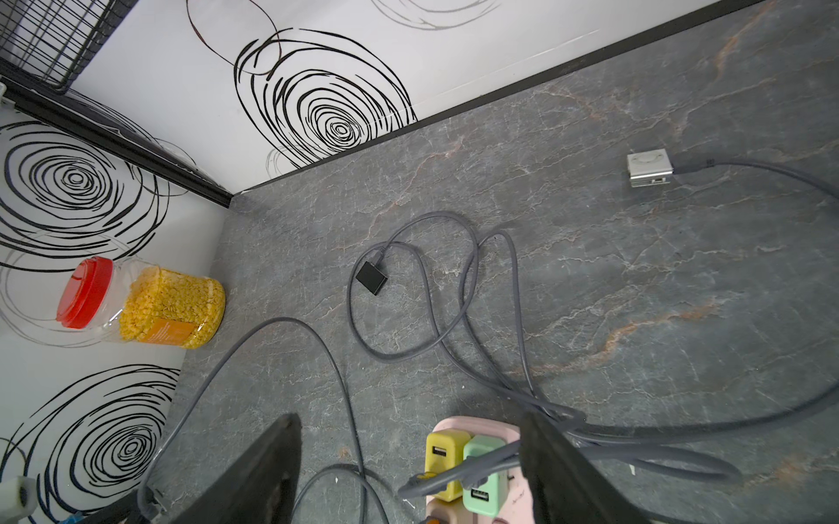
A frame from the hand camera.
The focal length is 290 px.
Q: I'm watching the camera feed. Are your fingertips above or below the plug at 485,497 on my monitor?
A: above
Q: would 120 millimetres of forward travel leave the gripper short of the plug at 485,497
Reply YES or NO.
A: NO
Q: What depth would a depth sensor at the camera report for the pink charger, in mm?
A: 261 millimetres
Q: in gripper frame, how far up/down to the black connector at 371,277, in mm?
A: down by 110 millimetres
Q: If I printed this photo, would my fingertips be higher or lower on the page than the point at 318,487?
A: higher
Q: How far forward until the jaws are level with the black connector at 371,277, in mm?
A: 287 millimetres
